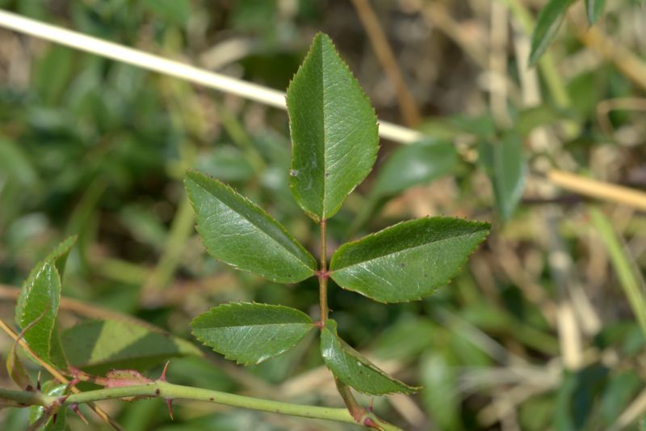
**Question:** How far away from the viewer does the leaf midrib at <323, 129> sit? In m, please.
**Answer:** approx. 0.178 metres

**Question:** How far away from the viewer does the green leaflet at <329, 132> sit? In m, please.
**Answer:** approx. 0.177 metres

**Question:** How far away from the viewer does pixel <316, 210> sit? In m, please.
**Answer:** approx. 0.178 metres

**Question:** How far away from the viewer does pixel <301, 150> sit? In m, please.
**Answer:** approx. 0.174 metres

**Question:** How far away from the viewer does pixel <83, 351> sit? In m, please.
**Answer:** approx. 0.196 metres

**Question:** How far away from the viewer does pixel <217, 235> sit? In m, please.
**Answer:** approx. 0.175 metres

